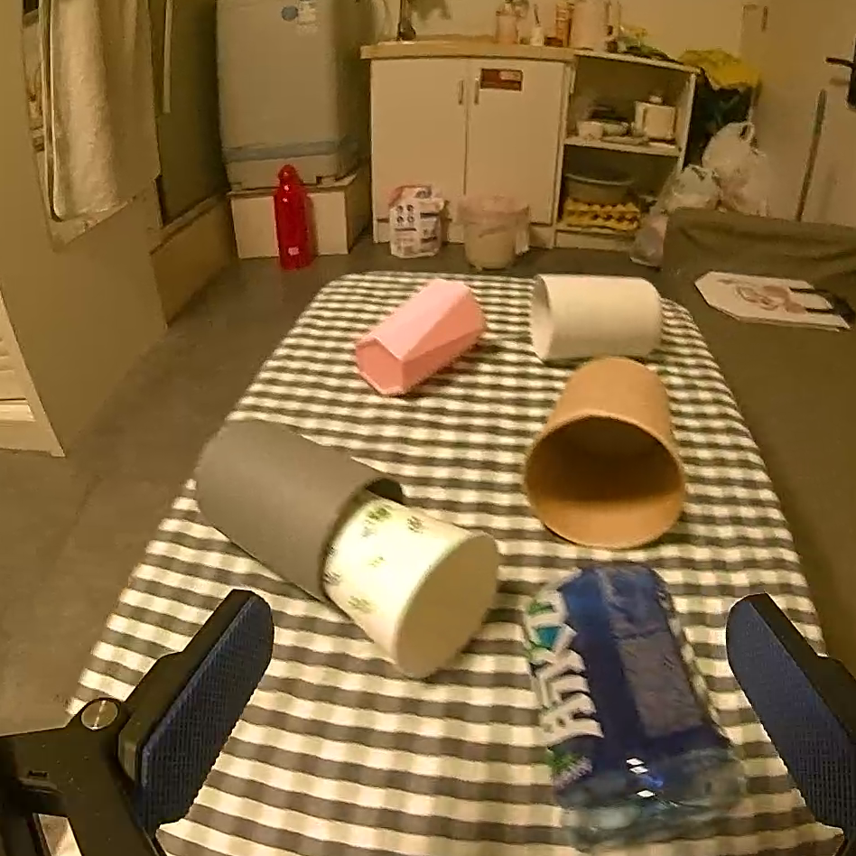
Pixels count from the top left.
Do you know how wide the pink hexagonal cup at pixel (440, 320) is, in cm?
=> 5.6 cm
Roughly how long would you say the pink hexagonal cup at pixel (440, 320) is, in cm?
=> 10.7 cm
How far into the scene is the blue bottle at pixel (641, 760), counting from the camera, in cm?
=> 15.6 cm
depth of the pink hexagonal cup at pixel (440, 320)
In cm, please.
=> 41.3 cm
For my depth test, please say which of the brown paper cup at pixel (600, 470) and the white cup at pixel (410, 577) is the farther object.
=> the brown paper cup
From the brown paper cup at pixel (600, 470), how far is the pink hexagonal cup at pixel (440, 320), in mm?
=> 166 mm
